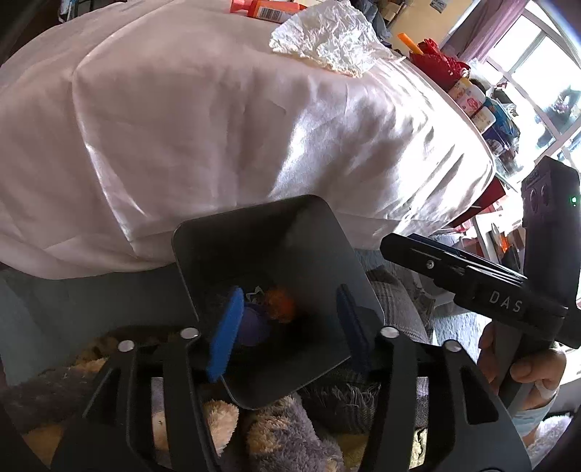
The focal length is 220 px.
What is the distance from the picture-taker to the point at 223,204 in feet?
0.73

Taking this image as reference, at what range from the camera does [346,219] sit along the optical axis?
1.068 ft

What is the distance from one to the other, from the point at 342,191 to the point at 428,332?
0.48 meters

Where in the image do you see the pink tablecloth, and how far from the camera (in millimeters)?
[181,120], 122 millimeters

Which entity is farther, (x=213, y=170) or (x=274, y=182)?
(x=274, y=182)

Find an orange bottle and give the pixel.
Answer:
[264, 7]

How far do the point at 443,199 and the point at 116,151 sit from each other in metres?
0.43

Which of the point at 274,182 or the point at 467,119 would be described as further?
the point at 467,119

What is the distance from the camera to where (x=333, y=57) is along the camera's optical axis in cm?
14.6

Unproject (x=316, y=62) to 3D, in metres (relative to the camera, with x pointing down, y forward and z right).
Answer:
(-0.123, 0.127, 0.018)

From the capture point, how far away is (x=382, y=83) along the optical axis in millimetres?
170

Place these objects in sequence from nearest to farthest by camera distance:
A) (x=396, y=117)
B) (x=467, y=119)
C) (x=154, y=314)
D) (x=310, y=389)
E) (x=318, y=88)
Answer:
(x=318, y=88), (x=396, y=117), (x=310, y=389), (x=154, y=314), (x=467, y=119)

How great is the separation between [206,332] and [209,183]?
14.6cm

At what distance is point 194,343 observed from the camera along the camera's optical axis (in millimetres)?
68

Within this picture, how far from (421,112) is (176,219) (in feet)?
0.91

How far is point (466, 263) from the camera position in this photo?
9.5 cm

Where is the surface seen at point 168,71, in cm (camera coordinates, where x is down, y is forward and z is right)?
(-9.4, 8.9, -7.1)

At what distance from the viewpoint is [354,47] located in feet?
0.49

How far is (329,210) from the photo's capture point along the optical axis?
0.28 metres

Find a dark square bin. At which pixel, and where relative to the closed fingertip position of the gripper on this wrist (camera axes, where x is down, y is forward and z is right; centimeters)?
(320, 232), offset (-3.6, 16.7, 3.9)
